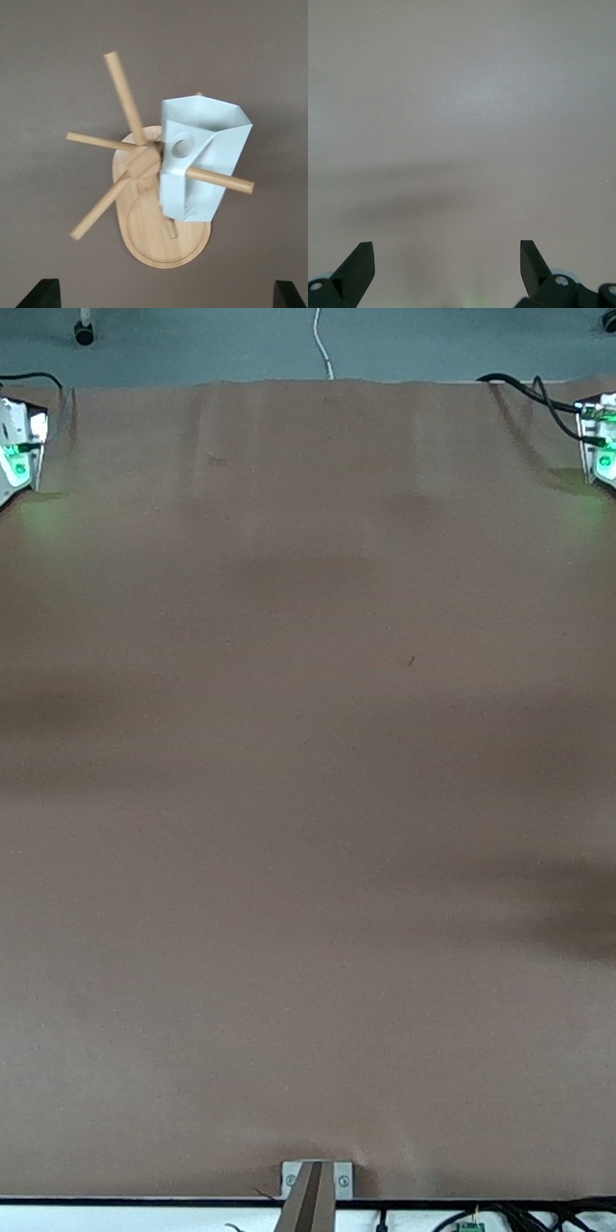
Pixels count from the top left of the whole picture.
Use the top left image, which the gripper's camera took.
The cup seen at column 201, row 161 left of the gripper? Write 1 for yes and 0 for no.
0
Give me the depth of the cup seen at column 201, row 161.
29.8 cm
